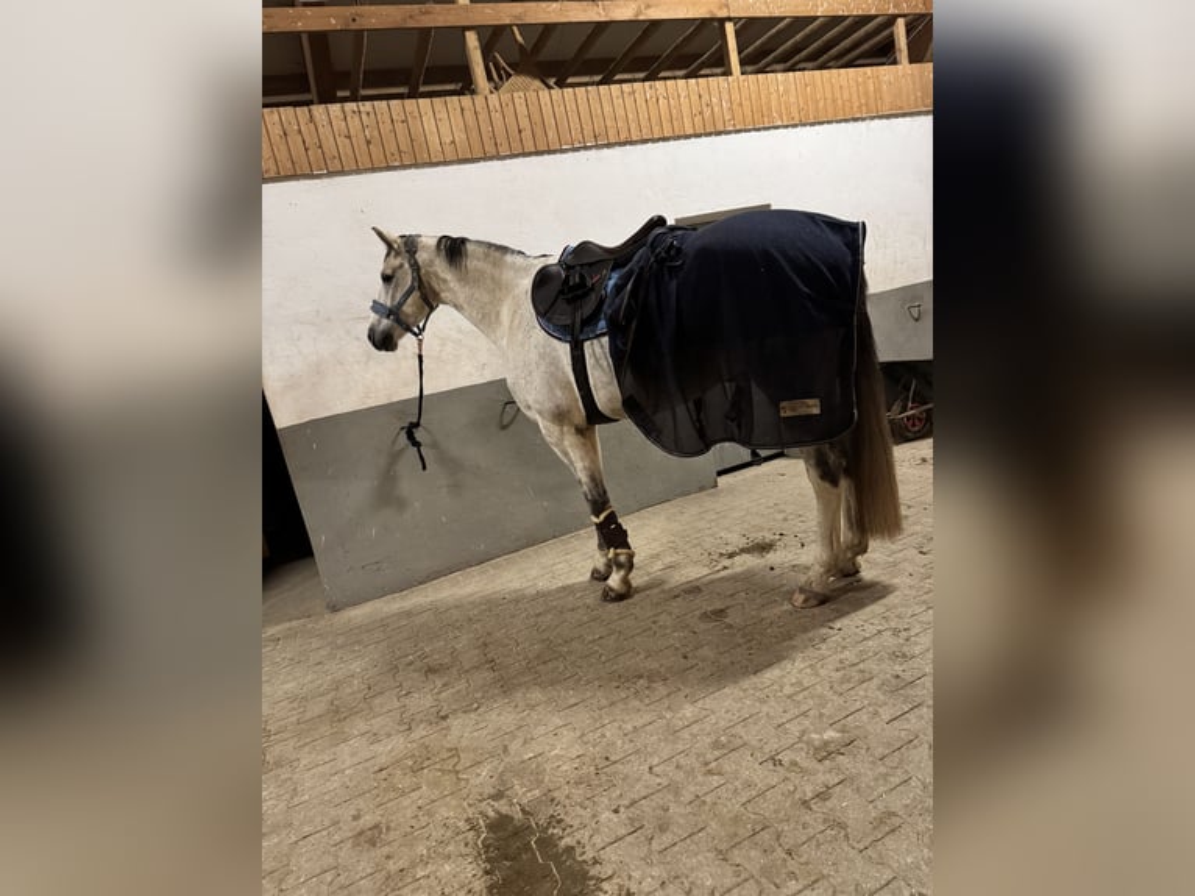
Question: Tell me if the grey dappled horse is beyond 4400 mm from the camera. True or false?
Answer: False.

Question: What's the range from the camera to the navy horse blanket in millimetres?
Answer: 2627 mm.

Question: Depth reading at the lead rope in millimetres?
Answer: 4070 mm.

